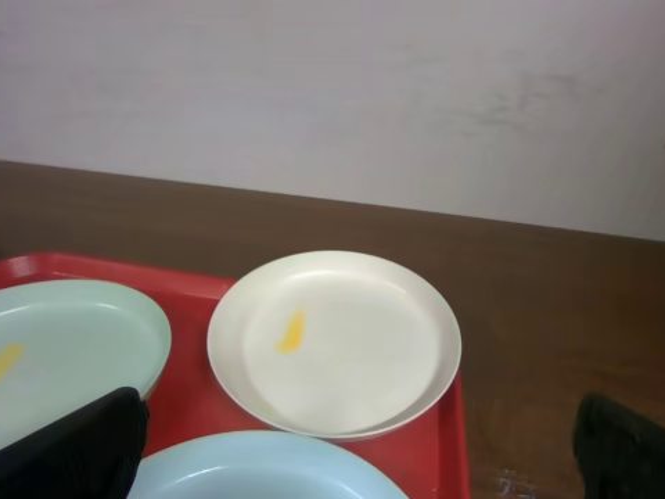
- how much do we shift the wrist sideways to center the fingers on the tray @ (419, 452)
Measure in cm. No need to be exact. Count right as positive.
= 4
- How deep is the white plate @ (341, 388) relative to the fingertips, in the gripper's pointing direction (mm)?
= 177
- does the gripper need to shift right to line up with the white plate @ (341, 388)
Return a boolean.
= false
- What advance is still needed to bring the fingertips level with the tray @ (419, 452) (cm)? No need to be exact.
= 13
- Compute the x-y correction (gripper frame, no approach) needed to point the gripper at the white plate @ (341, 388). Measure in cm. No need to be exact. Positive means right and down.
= [-1, 15]
